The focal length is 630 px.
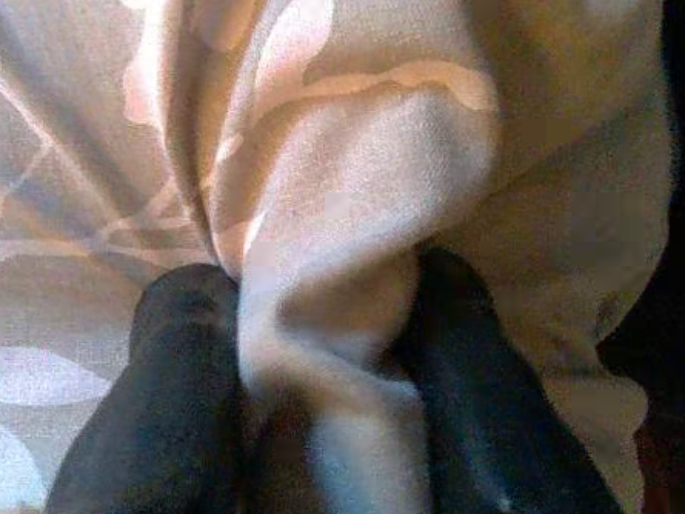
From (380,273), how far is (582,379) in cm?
6.3

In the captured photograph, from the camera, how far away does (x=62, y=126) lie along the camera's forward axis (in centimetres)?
8.5

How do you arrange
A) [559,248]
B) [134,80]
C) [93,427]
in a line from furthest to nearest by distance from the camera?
[559,248], [134,80], [93,427]

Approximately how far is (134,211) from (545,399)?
6.0cm

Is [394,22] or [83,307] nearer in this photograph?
[394,22]

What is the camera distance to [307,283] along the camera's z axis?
0.216 feet

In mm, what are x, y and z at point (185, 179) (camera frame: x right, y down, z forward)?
(-21, -10, 82)

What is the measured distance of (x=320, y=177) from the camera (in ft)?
0.224

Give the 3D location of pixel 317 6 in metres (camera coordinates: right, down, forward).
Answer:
(-0.003, -0.027, 0.067)

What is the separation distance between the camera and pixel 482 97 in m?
0.069

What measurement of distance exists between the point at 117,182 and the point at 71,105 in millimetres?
12

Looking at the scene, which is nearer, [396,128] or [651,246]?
[396,128]

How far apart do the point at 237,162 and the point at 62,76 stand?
31 mm

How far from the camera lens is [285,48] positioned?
0.227ft

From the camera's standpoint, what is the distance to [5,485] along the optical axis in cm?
8.1

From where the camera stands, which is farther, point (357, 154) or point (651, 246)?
point (651, 246)

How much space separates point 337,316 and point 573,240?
2.17 inches

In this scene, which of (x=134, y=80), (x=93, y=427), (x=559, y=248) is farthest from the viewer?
(x=559, y=248)

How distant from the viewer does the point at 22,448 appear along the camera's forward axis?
0.274ft

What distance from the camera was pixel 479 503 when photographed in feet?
0.184

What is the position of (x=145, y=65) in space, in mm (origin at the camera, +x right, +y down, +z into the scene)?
(-26, -25, 80)

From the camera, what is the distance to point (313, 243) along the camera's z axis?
67 mm
